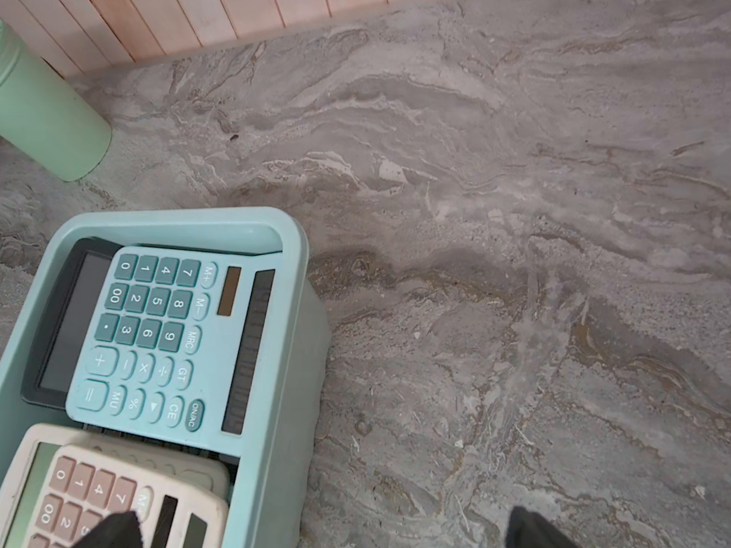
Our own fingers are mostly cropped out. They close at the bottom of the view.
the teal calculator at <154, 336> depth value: 0.27 m
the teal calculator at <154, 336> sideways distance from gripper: left 0.12 m
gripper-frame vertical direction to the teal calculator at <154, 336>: down
